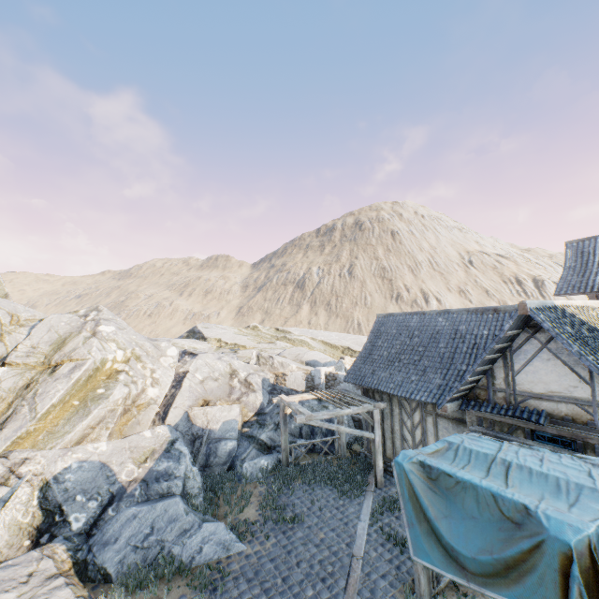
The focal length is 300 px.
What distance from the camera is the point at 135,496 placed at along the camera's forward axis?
9656 mm

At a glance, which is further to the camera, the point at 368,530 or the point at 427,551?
the point at 368,530

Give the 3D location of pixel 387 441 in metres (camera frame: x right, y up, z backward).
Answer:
(3.60, -5.77, -12.18)

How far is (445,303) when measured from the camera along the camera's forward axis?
2469 inches

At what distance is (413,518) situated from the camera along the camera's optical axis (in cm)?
621

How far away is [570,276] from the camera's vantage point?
15312 millimetres

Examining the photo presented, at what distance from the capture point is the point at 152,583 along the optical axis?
24.1 feet

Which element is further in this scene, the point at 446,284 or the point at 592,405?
the point at 446,284

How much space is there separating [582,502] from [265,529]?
26.1ft

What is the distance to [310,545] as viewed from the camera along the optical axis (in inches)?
329

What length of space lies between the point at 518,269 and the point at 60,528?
3449 inches

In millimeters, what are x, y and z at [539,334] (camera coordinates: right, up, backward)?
(6131, -896, -7648)

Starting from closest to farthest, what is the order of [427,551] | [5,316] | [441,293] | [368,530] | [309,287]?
[427,551] → [368,530] → [5,316] → [441,293] → [309,287]

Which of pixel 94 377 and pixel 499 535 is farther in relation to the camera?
pixel 94 377

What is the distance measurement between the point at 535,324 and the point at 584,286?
10.3m

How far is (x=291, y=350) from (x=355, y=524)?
15.9m

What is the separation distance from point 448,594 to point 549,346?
620cm

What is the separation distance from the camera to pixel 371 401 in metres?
11.5

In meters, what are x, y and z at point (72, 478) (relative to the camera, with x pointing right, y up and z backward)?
(-7.32, -5.78, -9.66)

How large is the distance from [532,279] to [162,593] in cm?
8218

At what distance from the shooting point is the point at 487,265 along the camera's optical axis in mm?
74500

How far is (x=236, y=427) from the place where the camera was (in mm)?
14492

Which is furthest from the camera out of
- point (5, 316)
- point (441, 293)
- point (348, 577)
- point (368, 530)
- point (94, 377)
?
point (441, 293)
